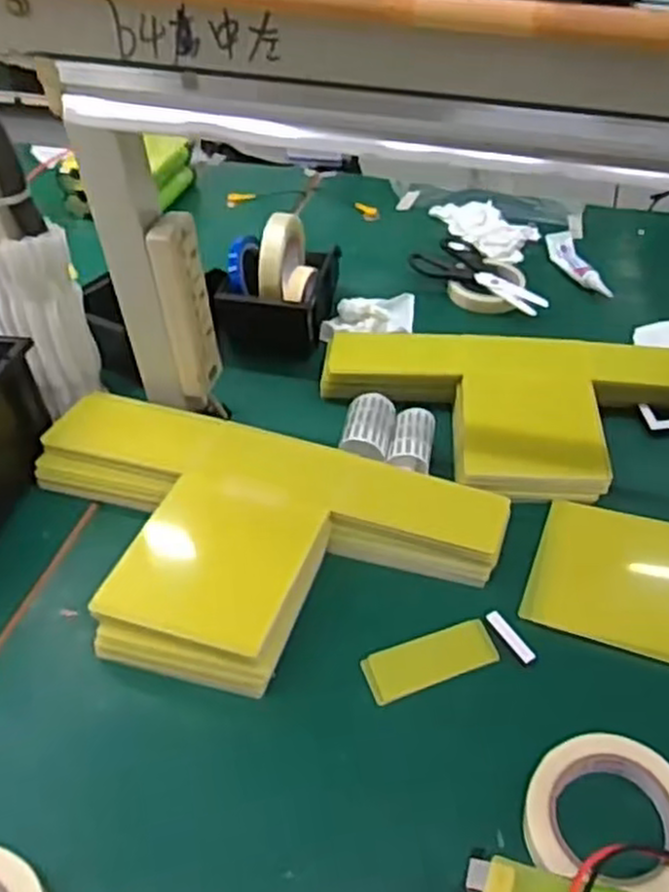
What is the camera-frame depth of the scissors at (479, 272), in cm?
99.3
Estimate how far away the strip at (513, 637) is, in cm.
60.7
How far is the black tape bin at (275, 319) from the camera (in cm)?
89.7
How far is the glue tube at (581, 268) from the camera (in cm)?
102.5
